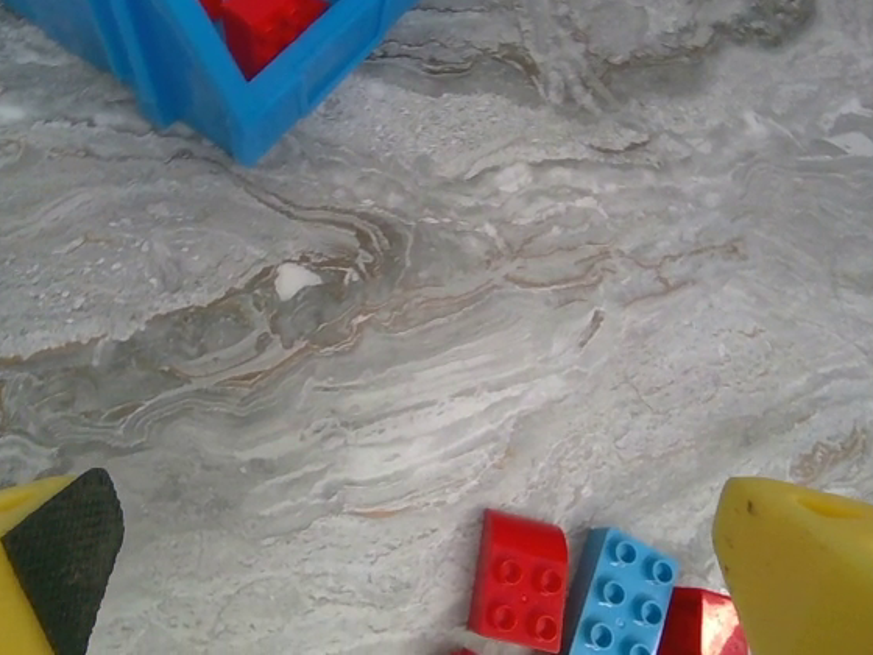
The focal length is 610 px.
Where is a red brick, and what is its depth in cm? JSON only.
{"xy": [523, 577], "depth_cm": 23.2}
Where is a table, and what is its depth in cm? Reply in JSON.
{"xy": [521, 295], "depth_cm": 30.8}
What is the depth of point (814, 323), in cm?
32.6
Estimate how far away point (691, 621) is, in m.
0.234
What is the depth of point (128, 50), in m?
0.258
